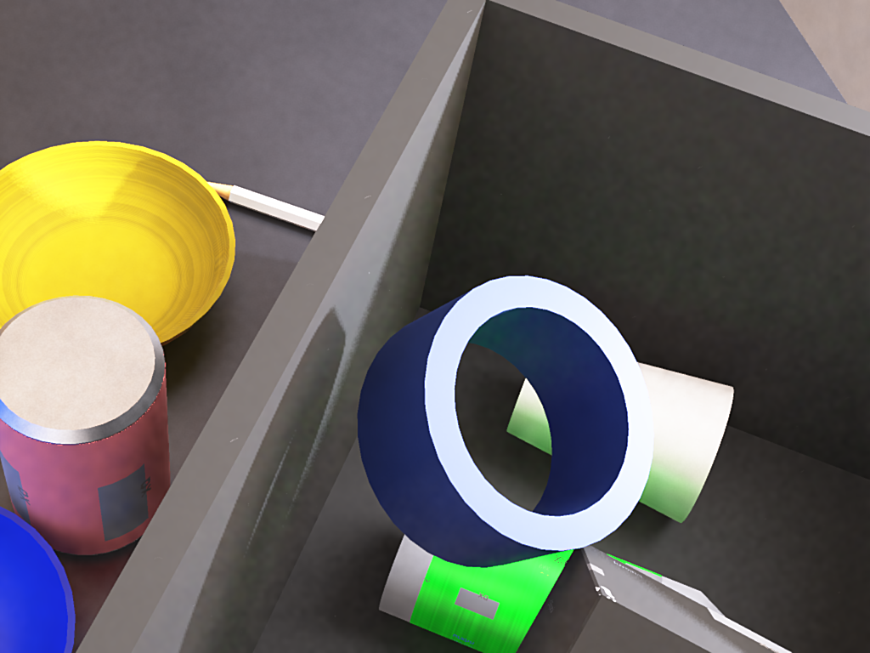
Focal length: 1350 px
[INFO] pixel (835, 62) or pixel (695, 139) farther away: pixel (835, 62)
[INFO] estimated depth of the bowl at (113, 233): 73.1 centimeters
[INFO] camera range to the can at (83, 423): 54.2 centimeters
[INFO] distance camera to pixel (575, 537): 46.9 centimeters
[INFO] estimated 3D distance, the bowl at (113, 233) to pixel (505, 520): 35.9 centimeters
